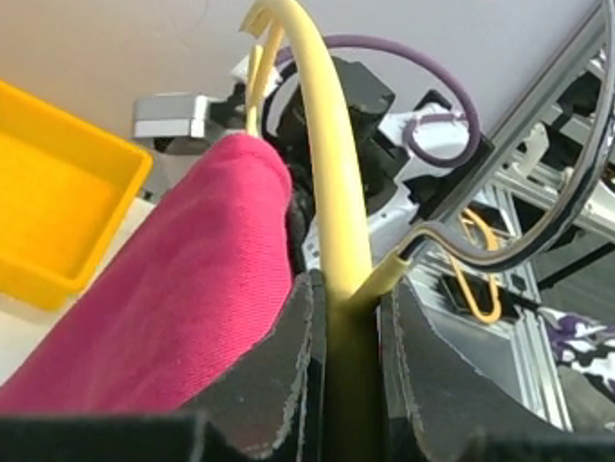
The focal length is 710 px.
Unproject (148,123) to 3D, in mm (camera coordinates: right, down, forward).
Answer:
(-83, -57, 377)

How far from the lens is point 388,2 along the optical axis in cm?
80.9

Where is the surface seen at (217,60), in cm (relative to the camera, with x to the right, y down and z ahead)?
(-11.0, -21.0, 87.0)

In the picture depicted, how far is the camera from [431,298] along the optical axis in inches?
42.04

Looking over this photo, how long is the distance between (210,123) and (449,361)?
298 millimetres

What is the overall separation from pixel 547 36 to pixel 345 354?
0.797 meters

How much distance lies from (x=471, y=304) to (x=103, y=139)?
1.896ft

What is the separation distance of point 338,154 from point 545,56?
75.8cm

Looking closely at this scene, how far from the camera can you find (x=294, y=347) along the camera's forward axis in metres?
0.102

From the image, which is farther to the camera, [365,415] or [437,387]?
[365,415]

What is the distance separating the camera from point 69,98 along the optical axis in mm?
917

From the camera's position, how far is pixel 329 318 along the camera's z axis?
129 millimetres

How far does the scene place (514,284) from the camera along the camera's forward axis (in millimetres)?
1214

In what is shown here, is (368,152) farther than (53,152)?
No

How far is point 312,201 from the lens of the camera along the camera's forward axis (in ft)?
1.529

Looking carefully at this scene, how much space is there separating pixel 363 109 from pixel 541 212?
3.814ft

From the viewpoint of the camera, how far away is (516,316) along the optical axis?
1.142 m

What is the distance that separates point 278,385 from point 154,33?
0.827 metres

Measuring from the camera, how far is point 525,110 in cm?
87.2

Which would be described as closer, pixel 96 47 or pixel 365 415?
pixel 365 415

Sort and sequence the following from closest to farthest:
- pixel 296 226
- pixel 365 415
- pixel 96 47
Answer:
pixel 365 415 < pixel 296 226 < pixel 96 47

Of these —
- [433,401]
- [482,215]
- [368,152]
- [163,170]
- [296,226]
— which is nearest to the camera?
[433,401]

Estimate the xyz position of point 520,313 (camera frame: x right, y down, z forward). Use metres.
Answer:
(0.353, 0.136, 1.153)
